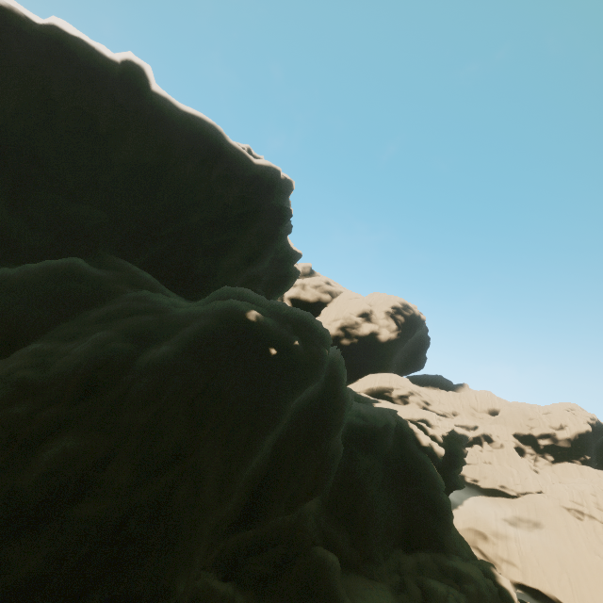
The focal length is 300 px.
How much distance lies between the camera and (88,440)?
33.0 feet

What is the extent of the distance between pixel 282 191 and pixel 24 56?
2562 centimetres

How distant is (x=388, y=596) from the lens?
664 inches

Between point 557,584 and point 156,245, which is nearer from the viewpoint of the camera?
point 156,245

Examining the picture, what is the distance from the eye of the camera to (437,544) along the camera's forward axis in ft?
77.8

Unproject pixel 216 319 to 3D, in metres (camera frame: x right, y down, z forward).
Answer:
(-4.01, 0.86, 14.19)

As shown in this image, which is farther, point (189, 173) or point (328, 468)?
point (189, 173)

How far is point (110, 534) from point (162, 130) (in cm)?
3064

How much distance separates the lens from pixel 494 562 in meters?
38.4

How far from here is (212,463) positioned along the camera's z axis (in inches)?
420

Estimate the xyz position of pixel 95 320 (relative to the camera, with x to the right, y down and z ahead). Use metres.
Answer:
(-10.58, 0.99, 15.50)

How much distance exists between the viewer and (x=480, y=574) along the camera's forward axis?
21703 mm

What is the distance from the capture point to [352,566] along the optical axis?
18578mm

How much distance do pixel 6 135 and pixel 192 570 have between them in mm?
29319

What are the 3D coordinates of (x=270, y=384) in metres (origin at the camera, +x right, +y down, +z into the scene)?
(-1.36, 3.69, 13.34)

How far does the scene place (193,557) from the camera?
11273mm

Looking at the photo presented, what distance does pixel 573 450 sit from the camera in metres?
53.6

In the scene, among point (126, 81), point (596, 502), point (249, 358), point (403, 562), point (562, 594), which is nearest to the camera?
point (249, 358)

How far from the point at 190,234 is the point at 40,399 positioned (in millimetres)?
19605

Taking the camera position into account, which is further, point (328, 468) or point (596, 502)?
point (596, 502)

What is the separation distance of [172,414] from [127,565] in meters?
4.52

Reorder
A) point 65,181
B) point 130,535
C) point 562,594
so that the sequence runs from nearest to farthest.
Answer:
point 130,535
point 65,181
point 562,594

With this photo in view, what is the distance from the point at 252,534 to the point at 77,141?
1189 inches
